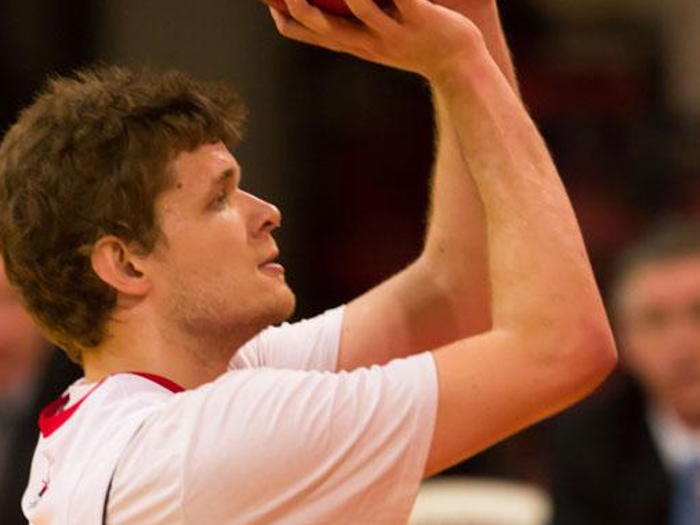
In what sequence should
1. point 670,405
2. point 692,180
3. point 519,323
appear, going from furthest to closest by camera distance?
point 692,180 > point 670,405 > point 519,323

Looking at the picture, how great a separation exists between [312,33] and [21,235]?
59cm

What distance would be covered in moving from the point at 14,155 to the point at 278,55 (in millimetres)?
13641

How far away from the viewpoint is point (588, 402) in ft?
48.4

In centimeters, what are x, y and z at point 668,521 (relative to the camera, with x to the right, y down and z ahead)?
(99, 81, 1203)

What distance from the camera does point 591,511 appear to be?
12155 mm

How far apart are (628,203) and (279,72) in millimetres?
2920

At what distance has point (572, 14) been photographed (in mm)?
20649

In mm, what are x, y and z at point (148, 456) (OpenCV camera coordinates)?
(-299, 288, 5721)

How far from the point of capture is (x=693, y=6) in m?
20.6

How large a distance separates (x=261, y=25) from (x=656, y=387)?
24.2 feet

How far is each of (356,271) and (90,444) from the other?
43.5 ft

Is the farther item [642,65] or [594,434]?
[642,65]

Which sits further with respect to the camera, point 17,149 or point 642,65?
point 642,65

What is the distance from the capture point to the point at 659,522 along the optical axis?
39.5 ft

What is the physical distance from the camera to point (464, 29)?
5786mm

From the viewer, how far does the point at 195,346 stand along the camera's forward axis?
6.13 meters

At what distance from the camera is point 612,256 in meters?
16.8

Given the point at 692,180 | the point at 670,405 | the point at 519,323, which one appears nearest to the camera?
the point at 519,323

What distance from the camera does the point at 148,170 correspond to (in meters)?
6.02

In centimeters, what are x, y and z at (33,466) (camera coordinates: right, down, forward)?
(-52, 34, 637)

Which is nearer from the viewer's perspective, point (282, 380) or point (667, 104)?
point (282, 380)

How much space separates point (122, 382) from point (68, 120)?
0.42m
